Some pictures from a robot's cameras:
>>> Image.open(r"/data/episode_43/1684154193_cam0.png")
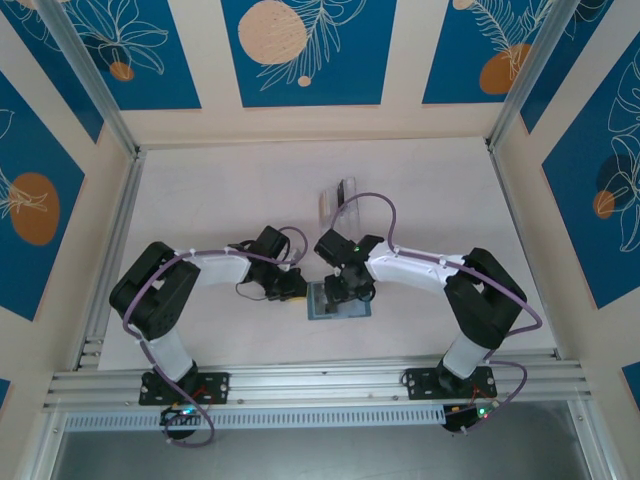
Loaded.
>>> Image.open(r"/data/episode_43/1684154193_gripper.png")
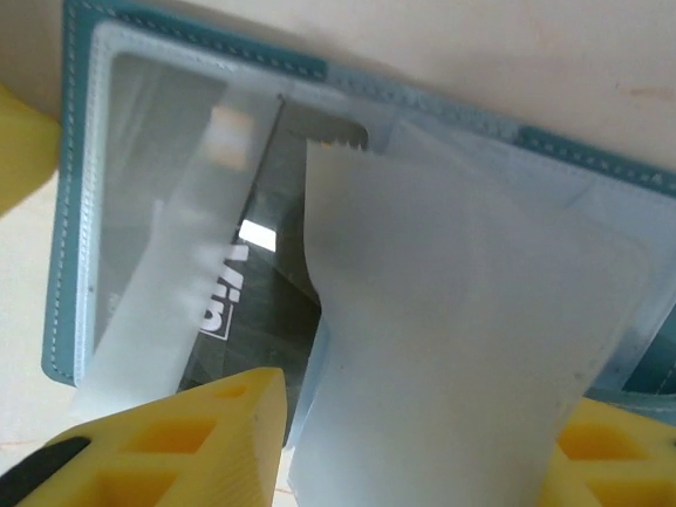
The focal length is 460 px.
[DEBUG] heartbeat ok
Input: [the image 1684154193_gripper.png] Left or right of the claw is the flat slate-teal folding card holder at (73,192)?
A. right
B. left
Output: B
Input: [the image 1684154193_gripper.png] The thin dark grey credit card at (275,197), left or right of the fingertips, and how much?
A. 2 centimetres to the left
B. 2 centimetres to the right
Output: A
